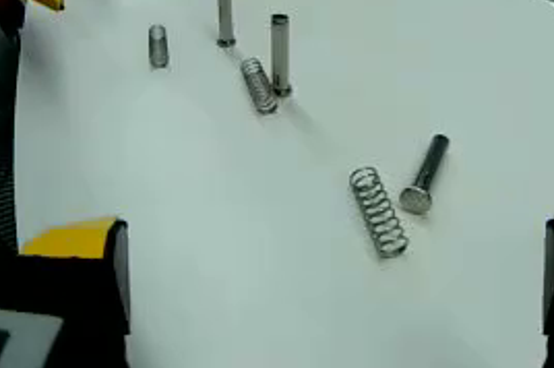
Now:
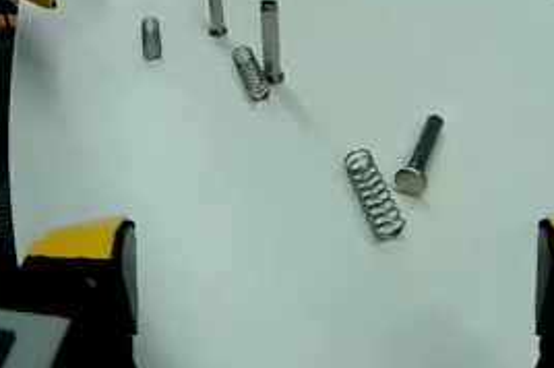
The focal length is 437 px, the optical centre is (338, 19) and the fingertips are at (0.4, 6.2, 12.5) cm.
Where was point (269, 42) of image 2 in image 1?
[279, 56]
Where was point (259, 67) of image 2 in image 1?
[267, 80]
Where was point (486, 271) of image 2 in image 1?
[488, 289]
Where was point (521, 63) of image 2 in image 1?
[527, 83]
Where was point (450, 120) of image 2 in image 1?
[455, 139]
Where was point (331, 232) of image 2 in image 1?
[334, 247]
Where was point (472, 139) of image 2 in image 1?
[477, 158]
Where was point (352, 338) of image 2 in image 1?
[354, 350]
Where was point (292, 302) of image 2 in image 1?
[295, 315]
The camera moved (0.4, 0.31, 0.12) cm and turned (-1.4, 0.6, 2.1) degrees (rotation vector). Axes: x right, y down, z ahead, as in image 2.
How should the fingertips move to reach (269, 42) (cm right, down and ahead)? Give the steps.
In image 1: (279, 56)
Lens distortion: small
With the camera's turn undone = (279, 56) rotated by (1.4, -0.6, -2.1) degrees = (276, 48)
Shift in x = 276 - 269 = 7 px, too small to triangulate
Depth by eye ≈ 28.6 cm
Right of the camera = (x - centre x) × depth / focal length = (269 - 338) × 28.6 / 437 = -4.5 cm
Down from the camera = (y - centre y) × depth / focal length = (42 - 19) × 28.6 / 437 = 1.5 cm
Offset = (right, down, depth) - fingertips = (-4.5, 1.5, 28.6) - (0.4, 6.2, 12.5) = (-4.9, -4.7, 16.1) cm
Between the fingers? no
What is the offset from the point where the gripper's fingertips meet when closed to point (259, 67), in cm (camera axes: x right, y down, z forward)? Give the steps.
In image 1: (267, 80)
Lens distortion: small
With the camera's turn undone = (267, 80) rotated by (1.4, -0.6, -2.1) degrees = (265, 72)
Shift in x = 265 - 259 = 6 px, too small to triangulate
Depth by eye ≈ 30.3 cm
Right of the camera = (x - centre x) × depth / focal length = (259 - 338) × 30.3 / 437 = -5.5 cm
Down from the camera = (y - centre y) × depth / focal length = (67 - 19) × 30.3 / 437 = 3.3 cm
Offset = (right, down, depth) - fingertips = (-5.5, 3.3, 30.3) - (0.4, 6.2, 12.5) = (-5.9, -2.9, 17.8) cm
Between the fingers? no
